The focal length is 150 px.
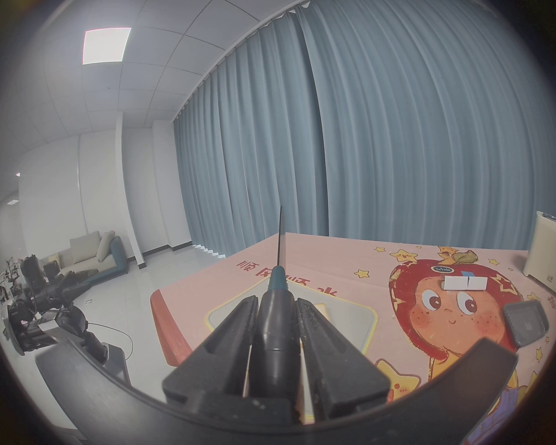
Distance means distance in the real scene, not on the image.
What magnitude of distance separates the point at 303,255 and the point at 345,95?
3.492ft

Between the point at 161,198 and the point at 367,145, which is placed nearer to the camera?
the point at 367,145

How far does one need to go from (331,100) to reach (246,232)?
5.074ft

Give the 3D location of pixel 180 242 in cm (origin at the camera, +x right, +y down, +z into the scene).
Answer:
(-215.4, 44.5, 297.6)

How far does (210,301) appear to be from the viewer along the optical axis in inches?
11.44

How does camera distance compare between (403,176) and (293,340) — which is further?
(403,176)

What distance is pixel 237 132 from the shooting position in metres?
1.453

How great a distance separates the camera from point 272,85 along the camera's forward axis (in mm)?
1057

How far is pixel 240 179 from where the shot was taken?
5.209ft

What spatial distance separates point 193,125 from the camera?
202.7cm

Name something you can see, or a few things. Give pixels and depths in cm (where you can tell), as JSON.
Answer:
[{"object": "knife", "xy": [279, 237]}, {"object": "toaster", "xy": [542, 249]}, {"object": "board", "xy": [348, 317], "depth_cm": 21.0}]

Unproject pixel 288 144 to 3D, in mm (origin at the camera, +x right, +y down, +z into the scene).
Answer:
(86, -620, 1110)

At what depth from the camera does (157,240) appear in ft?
9.040

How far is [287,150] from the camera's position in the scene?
115.9 centimetres

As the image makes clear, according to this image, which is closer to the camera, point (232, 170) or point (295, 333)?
point (295, 333)

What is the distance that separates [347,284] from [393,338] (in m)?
0.151

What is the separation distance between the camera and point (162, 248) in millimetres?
2845

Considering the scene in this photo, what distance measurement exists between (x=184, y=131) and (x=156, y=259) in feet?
8.395
